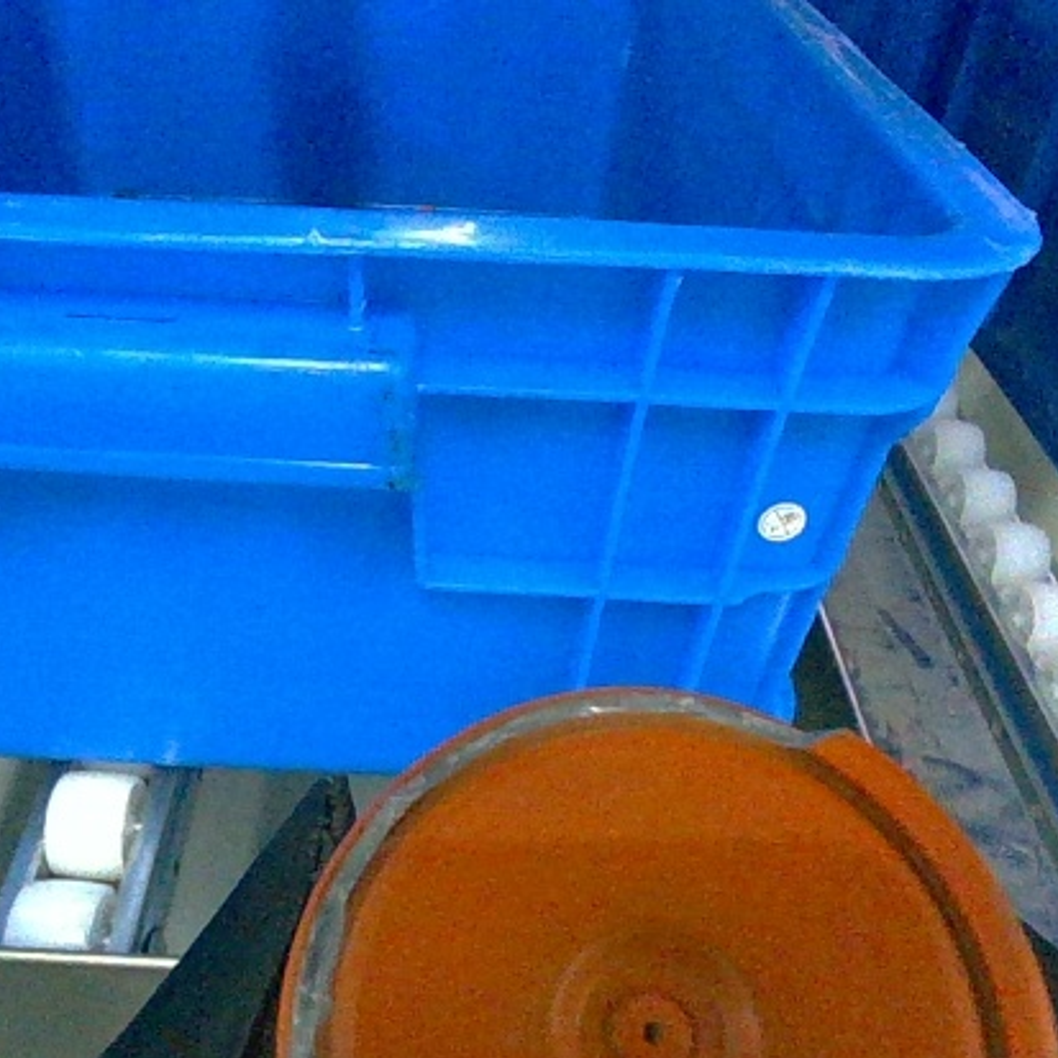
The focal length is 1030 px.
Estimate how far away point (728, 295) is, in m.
0.17
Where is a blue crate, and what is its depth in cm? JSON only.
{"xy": [239, 385], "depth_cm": 16.9}
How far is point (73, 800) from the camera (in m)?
0.28
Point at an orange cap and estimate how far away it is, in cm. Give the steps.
Pixel: (672, 984)
Opposite edges: (290, 960), (1033, 960)
Size in the image = 1033 - 290 = 743 px
Physical size ~ 4.7 cm
Depth = focal length * physical size / size in the image = 1030 * 4.7 / 743 = 6.5 cm
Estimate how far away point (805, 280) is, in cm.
17.3
